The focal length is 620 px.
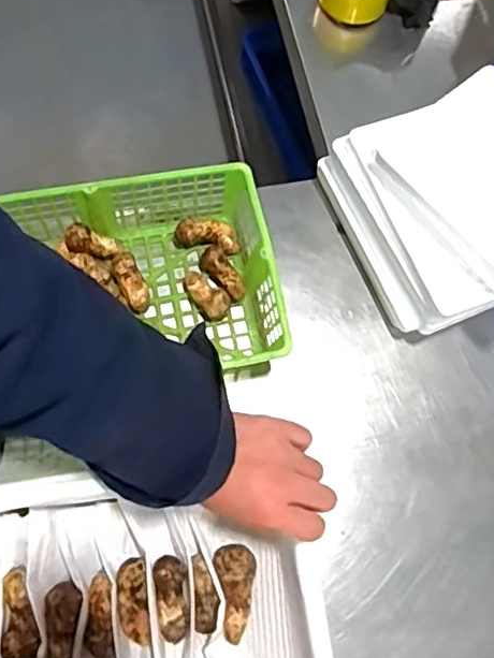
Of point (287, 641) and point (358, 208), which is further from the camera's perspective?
point (358, 208)

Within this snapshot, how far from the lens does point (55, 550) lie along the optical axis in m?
0.601

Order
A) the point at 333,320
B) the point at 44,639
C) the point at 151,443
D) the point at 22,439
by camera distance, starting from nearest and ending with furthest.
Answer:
1. the point at 151,443
2. the point at 44,639
3. the point at 22,439
4. the point at 333,320

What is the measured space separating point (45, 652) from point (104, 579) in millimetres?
75

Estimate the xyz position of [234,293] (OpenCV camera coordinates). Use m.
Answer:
(-0.014, -0.041, 0.705)

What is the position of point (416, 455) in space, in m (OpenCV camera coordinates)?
(0.184, 0.137, 0.705)

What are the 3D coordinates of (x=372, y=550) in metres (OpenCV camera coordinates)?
(0.129, 0.227, 0.676)

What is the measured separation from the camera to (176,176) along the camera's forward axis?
658mm

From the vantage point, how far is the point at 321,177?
2.552 feet

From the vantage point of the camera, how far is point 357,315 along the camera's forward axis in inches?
29.33

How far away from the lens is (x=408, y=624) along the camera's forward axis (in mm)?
664

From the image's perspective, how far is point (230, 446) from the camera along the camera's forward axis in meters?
0.485

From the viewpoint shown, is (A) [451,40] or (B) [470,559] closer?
(B) [470,559]

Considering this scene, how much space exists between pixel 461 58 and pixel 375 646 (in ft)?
2.476

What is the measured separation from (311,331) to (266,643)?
0.320 meters

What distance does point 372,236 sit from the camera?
73.0 cm

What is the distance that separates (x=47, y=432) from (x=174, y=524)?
20.0cm

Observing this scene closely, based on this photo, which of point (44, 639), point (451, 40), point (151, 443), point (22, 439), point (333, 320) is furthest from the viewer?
point (451, 40)

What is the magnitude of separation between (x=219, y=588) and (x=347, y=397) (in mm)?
247

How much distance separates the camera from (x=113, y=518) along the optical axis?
24.43 inches

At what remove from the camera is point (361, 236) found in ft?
2.434

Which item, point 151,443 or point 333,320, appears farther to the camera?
point 333,320

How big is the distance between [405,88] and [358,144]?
0.665 ft
